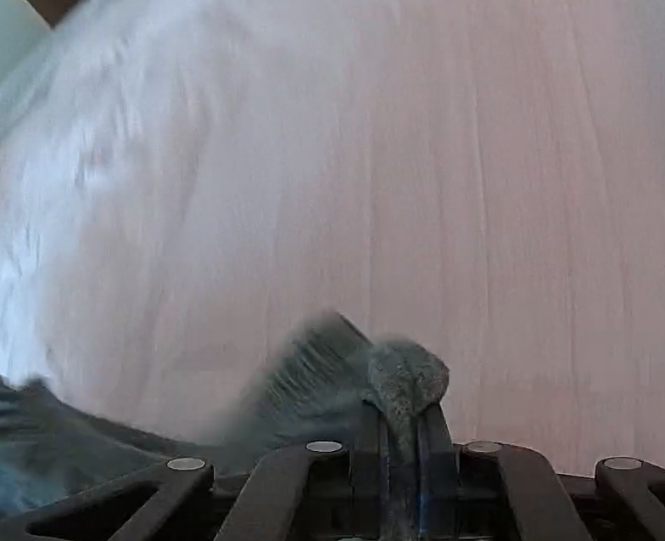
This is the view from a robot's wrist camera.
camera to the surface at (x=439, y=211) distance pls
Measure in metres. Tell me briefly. Roughly 0.337 metres from the viewpoint.
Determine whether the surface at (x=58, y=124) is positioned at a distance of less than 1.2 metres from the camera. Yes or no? yes
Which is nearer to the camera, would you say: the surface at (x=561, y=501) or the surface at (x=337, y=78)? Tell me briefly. Going with the surface at (x=561, y=501).
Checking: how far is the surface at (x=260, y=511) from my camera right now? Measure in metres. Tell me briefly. The surface at (x=260, y=511) sits about 0.079 metres away.
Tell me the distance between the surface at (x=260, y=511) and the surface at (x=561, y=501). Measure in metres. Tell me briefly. I'd say 0.040 metres.
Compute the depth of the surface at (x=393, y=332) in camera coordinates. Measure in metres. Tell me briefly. 0.308 metres.
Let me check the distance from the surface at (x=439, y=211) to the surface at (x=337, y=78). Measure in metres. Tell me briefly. The distance is about 0.182 metres.
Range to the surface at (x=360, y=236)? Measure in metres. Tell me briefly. 0.358 metres from the camera.
